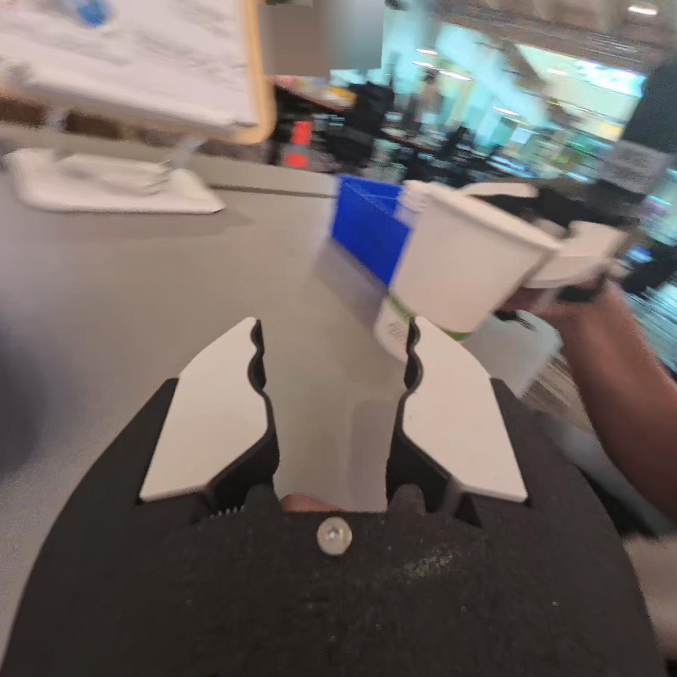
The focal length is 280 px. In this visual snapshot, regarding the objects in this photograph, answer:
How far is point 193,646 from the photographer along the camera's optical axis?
0.038 meters

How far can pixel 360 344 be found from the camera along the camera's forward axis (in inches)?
13.36

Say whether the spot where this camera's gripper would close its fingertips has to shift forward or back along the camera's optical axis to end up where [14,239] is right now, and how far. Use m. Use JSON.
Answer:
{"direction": "forward", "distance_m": 0.135}

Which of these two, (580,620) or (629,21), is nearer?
(580,620)

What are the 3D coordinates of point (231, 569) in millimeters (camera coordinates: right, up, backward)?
(-17, -37, -45)

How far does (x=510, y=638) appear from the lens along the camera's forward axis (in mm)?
39

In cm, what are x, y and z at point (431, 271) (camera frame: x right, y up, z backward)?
(5.8, 4.2, -17.8)

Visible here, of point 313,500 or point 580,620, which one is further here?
point 313,500

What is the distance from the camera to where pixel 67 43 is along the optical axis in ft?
0.854

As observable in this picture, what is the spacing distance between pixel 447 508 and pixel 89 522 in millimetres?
73

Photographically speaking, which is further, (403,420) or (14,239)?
(14,239)

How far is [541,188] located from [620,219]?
5.9cm

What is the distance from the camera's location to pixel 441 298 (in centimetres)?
18.2

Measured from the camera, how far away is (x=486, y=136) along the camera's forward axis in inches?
196.67

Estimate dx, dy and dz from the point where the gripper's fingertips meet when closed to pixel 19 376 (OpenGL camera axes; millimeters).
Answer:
(-215, -35, -49)

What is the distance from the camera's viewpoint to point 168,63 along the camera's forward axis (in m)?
0.316

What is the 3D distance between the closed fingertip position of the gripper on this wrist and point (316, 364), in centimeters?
15.4

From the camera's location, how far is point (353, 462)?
22.9 cm

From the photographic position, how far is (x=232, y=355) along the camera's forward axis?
0.098 metres

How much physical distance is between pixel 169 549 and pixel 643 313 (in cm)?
539.7

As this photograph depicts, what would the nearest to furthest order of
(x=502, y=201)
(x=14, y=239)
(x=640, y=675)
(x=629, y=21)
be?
(x=640, y=675) < (x=502, y=201) < (x=14, y=239) < (x=629, y=21)

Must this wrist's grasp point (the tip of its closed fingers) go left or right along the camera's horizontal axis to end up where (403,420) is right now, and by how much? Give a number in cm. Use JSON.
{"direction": "right", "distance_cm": 1.8}

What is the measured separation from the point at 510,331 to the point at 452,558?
21.34 inches

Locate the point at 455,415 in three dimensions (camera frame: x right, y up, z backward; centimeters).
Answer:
(3.1, -2.1, -7.6)

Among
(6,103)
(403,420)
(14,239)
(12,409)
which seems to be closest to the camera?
(403,420)

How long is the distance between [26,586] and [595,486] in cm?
53.6

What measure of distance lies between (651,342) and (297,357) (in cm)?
455.5
